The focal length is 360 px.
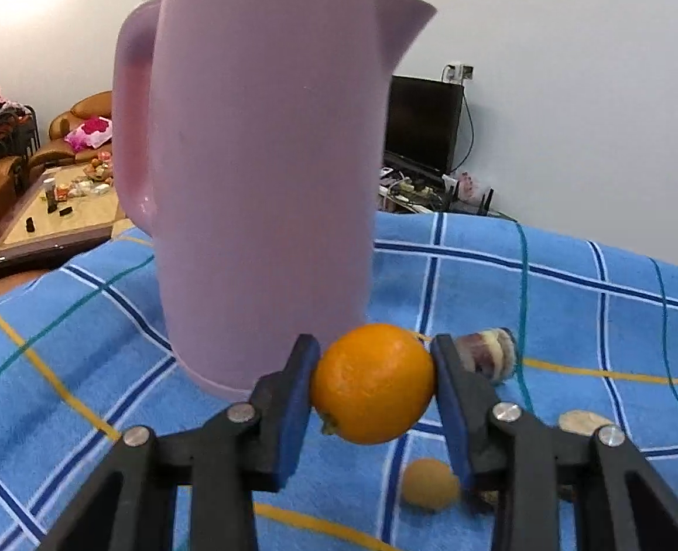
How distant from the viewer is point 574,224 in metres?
1.221

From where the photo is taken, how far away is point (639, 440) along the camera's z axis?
0.519 ft

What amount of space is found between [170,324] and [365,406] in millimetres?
146

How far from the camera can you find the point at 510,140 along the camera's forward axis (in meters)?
1.384

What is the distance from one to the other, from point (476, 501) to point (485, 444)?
0.111m

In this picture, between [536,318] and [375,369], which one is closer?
[375,369]

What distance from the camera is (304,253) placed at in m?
0.161

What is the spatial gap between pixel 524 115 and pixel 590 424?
1533 millimetres

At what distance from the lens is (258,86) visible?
0.119m

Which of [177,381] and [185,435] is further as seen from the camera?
[177,381]

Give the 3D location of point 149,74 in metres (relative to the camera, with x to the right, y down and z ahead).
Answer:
(-0.121, -0.121, 0.174)

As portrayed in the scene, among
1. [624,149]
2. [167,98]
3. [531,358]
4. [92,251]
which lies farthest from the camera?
[624,149]

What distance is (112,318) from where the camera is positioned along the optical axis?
0.687 feet

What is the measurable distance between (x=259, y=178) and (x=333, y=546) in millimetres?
157

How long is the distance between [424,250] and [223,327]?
0.586 ft

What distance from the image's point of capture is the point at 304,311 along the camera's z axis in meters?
0.176

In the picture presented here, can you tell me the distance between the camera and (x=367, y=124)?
0.488ft

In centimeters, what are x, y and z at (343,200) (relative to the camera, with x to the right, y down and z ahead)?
(0.2, -3.4, 16.0)

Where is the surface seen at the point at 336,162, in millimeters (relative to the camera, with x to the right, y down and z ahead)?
(-2, -48, 146)

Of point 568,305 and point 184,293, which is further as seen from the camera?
point 568,305

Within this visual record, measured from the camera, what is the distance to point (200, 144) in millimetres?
131

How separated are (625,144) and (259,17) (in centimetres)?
142.0

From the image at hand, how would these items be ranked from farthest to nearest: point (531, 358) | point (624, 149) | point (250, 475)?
1. point (624, 149)
2. point (531, 358)
3. point (250, 475)
